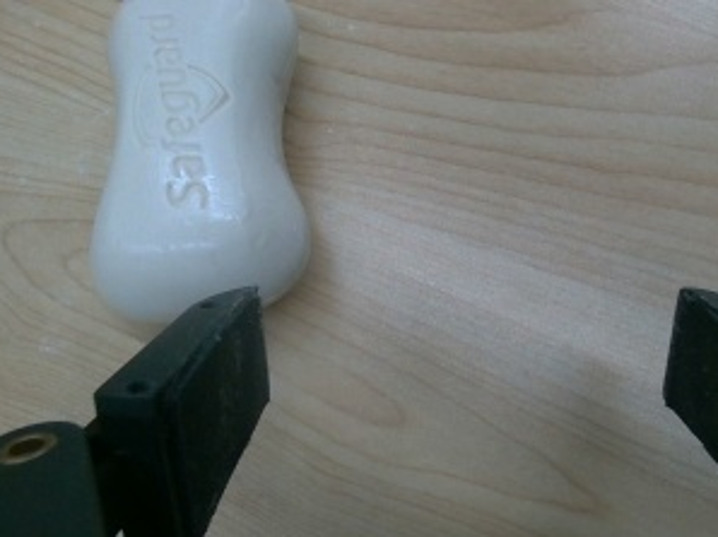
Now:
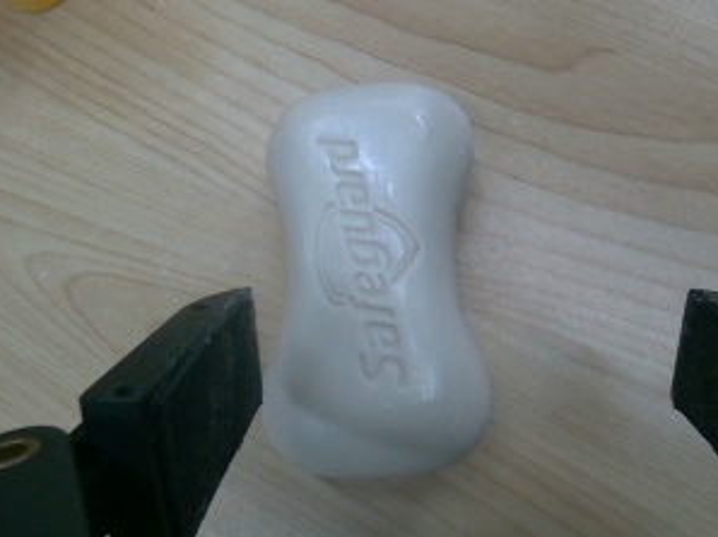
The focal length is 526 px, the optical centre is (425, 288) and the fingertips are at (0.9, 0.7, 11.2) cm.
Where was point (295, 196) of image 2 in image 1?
[120, 66]
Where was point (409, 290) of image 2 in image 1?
[216, 129]
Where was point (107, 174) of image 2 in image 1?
out of view
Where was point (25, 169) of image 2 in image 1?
out of view
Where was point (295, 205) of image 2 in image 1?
[120, 74]
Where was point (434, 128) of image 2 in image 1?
[248, 5]
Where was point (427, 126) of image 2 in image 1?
[239, 0]
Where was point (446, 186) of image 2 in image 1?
[261, 53]
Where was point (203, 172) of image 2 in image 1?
[65, 92]
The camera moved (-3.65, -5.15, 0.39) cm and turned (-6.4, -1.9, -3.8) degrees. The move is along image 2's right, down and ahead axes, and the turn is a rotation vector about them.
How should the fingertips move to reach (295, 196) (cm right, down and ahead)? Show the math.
Same point in image 1: (120, 66)
Lens distortion: small
Corrected for the turn = (120, 66) rotated by (6.4, 1.9, 3.8) degrees = (144, -22)
Shift in y = -22 - 196 = -218 px
Pixels from centre = -22 - 288 = -310 px
Depth = (focal length · move down - pixels from centre · move ahead) / shift = (526 · (-5.15) - (-310) · 0.39) / (-218) = (-2708.9 - (-120.9)) / (-218) = -2588 / (-218) = 11.9 cm
Right of the camera = (x - centre x) · depth / focal length = (295 - 425) · 11.9 / 526 = -2.9 cm
Down from the camera = (y - centre y) · depth / focal length = (196 - 288) · 11.9 / 526 = -2.1 cm
Offset = (right, down, depth) - fingertips = (-2.9, -2.1, 11.9) - (0.9, 0.7, 11.2) = (-3.8, -2.8, 0.7) cm
Between the fingers? no
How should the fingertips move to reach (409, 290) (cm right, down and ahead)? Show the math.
Same point in image 1: (216, 129)
Lens distortion: small
Corrected for the turn = (216, 129) rotated by (6.4, 1.9, 3.8) degrees = (241, 51)
Shift in y = 51 - 290 = -239 px
Pixels from centre = 51 - 288 = -237 px
Depth = (focal length · move down - pixels from centre · move ahead) / shift = (526 · (-5.15) - (-237) · 0.39) / (-239) = (-2708.9 - (-92.43)) / (-239) = -2616.47 / (-239) = 10.9 cm
Right of the camera = (x - centre x) · depth / focal length = (409 - 425) · 10.9 / 526 = -0.3 cm
Down from the camera = (y - centre y) · depth / focal length = (290 - 288) · 10.9 / 526 = 0.0 cm
Offset = (right, down, depth) - fingertips = (-0.3, 0.0, 10.9) - (0.9, 0.7, 11.2) = (-1.2, -0.7, -0.3) cm
Between the fingers? yes
